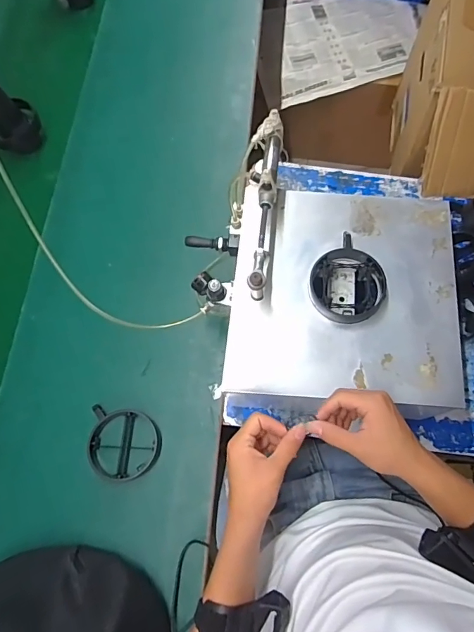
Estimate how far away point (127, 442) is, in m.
0.616
